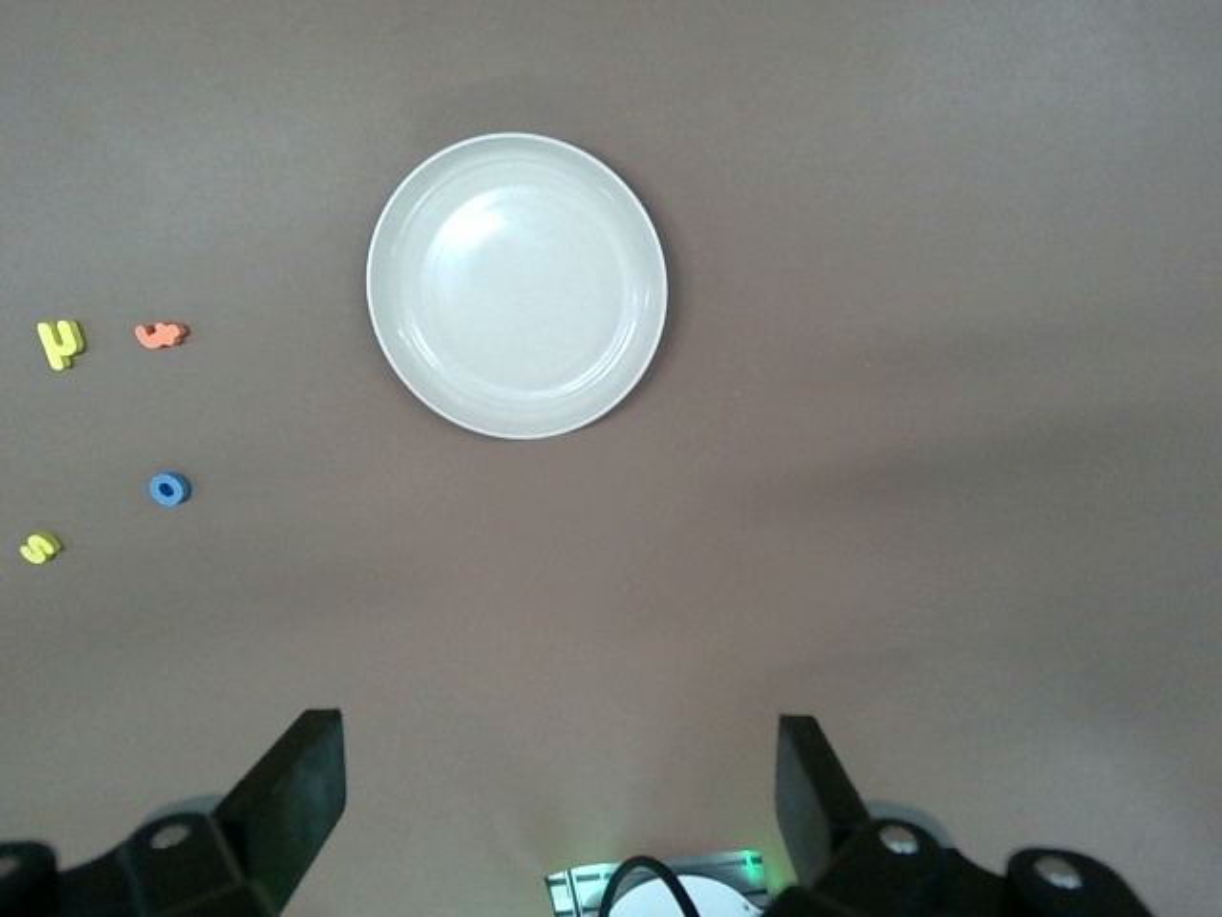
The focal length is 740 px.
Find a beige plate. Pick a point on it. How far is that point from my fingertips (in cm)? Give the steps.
Where the fingertips would meet: at (567, 730), depth: about 16.4 cm
Beige plate: at (516, 285), depth: about 50.4 cm
Forward = object depth - fingertip depth = 50.4 - 16.4 = 34.0 cm
Right of the fingertips: about -5.7 cm
Down from the fingertips: about -18.0 cm
Straight-line distance = sqrt(forward^2 + right^2 + down^2) = sqrt(34.0^2 + (-5.7)^2 + (-18.0)^2) = 38.9 cm
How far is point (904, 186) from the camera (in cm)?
48.6
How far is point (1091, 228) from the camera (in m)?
0.492
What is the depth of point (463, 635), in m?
0.594
